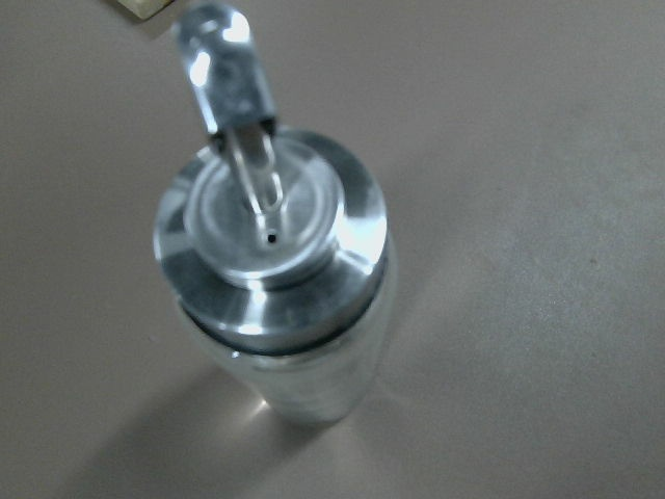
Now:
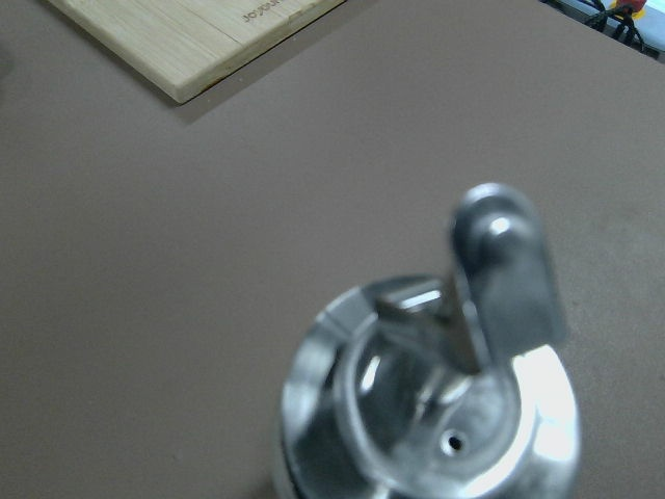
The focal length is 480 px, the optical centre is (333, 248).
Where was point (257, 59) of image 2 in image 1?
out of view
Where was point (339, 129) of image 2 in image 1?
[299, 38]
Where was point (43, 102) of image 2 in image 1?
[11, 24]
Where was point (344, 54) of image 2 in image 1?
out of view
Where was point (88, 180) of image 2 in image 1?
[59, 99]
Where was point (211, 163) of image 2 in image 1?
[175, 78]
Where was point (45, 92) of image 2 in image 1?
[12, 14]
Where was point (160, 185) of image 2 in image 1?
[127, 101]
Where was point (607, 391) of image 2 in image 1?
[539, 273]
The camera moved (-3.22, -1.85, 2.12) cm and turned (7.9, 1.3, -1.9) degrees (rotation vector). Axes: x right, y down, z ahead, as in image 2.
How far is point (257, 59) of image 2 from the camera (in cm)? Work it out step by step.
Match in image 1: out of view, so can't triangulate
Estimated depth ≈ 37.8 cm
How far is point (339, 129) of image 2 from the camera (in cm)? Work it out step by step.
Match in image 1: (299, 38)
Lens distortion: small
Without the rotation = (299, 38) rotated by (-7.9, -1.3, 1.9) degrees = (296, 111)
Parallax in x = 296 - 339 = -43 px
Pixels from centre = 296 - 333 = -37 px
Depth = (focal length × move right - pixels from centre × move ahead) / parallax = (480 × (-3.22) - (-37) × 2.12) / (-43) = (-1545.6 - (-78.44)) / (-43) = -1467.16 / (-43) = 34.1 cm
